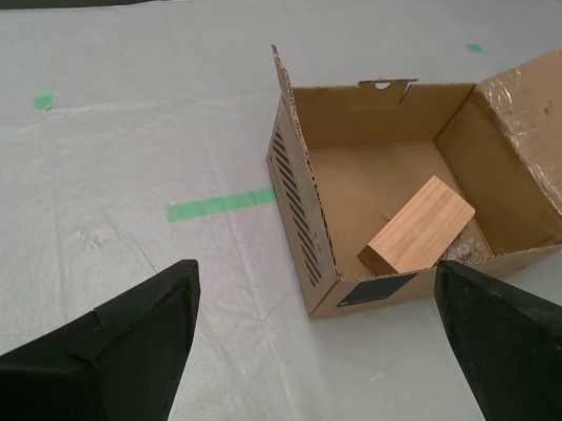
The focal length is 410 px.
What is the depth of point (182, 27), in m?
0.583
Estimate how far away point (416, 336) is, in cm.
40.7
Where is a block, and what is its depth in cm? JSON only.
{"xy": [412, 242], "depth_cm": 41.2}
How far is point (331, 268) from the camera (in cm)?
31.3
